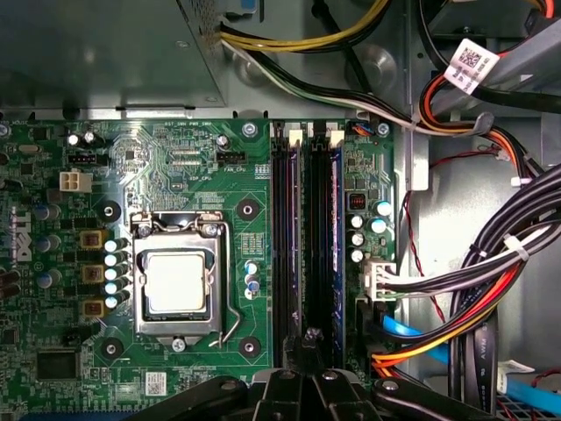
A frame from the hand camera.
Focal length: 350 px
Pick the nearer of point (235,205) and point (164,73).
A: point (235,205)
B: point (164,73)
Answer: B: point (164,73)
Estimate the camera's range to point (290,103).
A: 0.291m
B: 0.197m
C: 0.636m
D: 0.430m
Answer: B: 0.197m
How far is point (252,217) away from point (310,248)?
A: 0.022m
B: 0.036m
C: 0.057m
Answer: B: 0.036m
